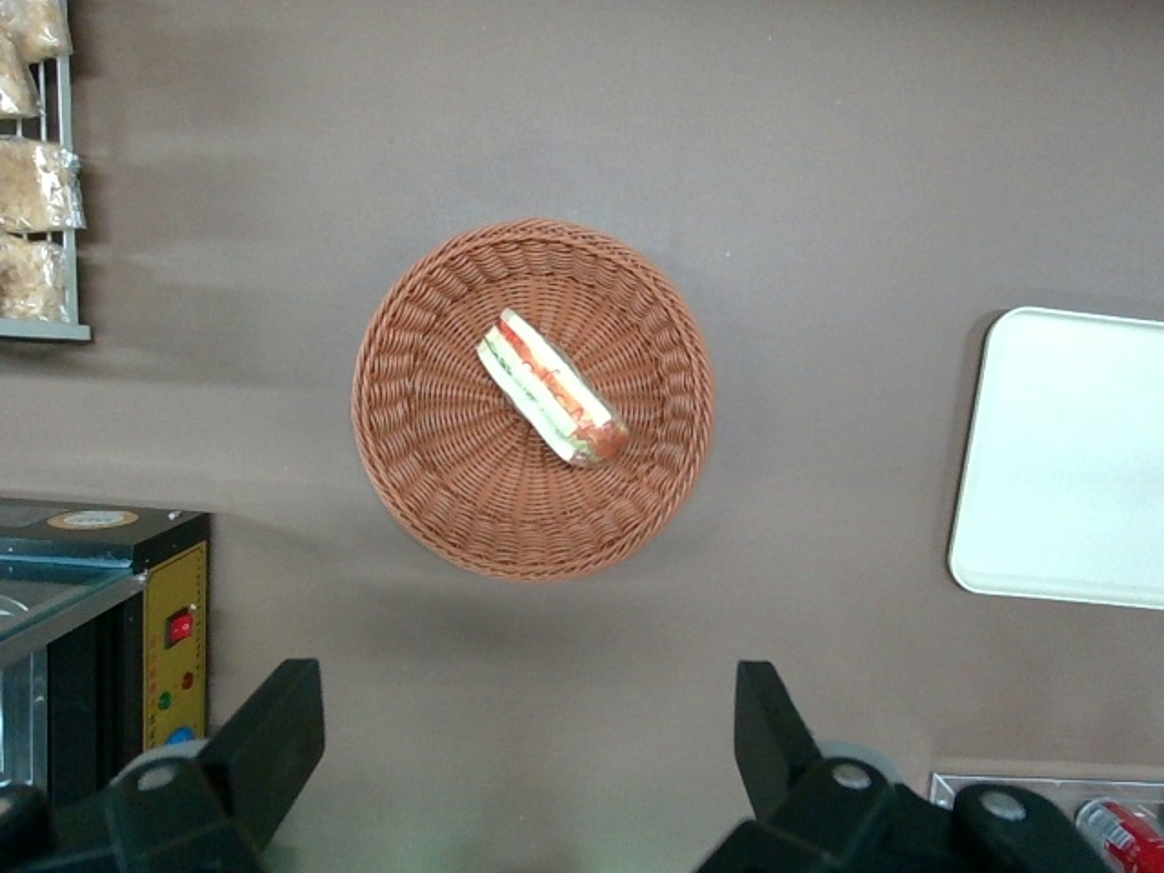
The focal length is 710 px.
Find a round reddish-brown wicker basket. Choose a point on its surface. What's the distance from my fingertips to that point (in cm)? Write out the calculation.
Where the fingertips would meet: at (534, 671), depth ≈ 16.3 cm
Round reddish-brown wicker basket: at (437, 491), depth ≈ 61.3 cm
Forward = object depth − fingertip depth = 61.3 − 16.3 = 45.0 cm
Right of the fingertips ≈ -11.8 cm
Down from the fingertips ≈ -1.2 cm
Straight-line distance = √(forward² + right² + down²) = √(45.0² + (-11.8)² + (-1.2)²) = 46.5 cm
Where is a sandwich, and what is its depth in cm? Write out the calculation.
Position in the image: (551, 390)
Edge pixels: (522, 413), (573, 369)
Size in the image = √((573 − 522)² + (413 − 369)²) = 67 px
Actual size ≈ 5.0 cm
Depth = focal length × actual size ÷ size in the image = 710 × 5.0 ÷ 67 = 53.0 cm
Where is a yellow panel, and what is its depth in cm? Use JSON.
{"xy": [173, 628], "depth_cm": 56.7}
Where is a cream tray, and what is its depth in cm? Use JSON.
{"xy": [1073, 455], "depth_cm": 64.3}
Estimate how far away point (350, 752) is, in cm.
65.7
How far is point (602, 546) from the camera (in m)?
0.599
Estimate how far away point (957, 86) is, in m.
0.603
